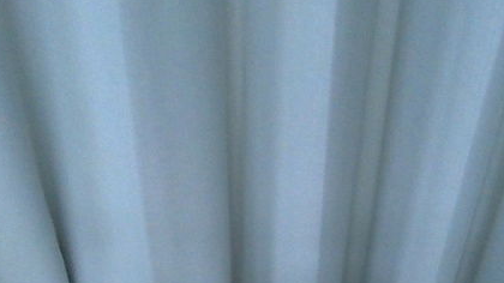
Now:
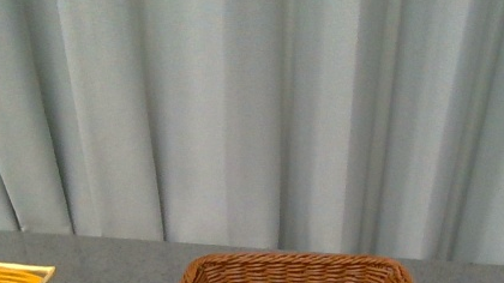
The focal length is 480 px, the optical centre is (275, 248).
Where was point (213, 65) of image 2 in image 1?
[116, 90]
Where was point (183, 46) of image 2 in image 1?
[71, 60]
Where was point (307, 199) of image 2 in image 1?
[267, 272]
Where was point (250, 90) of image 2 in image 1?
[174, 128]
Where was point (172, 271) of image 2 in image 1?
out of view
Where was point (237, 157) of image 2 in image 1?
[162, 220]
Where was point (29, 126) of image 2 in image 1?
out of view
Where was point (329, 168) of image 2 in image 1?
[296, 235]
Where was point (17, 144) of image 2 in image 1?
out of view
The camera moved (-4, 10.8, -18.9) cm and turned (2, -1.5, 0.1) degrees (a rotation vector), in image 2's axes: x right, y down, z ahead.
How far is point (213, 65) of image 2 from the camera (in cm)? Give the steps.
Match in image 1: (116, 90)
Lens distortion: small
With the camera's turn undone = (116, 90) rotated by (-2, 1.5, -0.1) degrees = (131, 110)
Disparity in x = 131 - 213 = -82 px
Pixels from centre = 131 - 275 = -144 px
Depth = (focal length * move right - pixels from centre * move ahead) / disparity = (480 * (-4) - (-144) * (-18.9)) / (-82) = (-1920 - 2721.6) / (-82) = -4641.6 / (-82) = 56.6 cm
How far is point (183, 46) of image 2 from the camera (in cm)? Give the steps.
Match in image 1: (71, 60)
Lens distortion: small
With the camera's turn undone = (71, 60) rotated by (-2, 1.5, -0.1) degrees = (88, 81)
Disparity in x = 88 - 183 = -95 px
Pixels from centre = 88 - 275 = -187 px
Depth = (focal length * move right - pixels from centre * move ahead) / disparity = (480 * (-4) - (-187) * (-18.9)) / (-95) = (-1920 - 3534.3) / (-95) = -5454.3 / (-95) = 57.4 cm
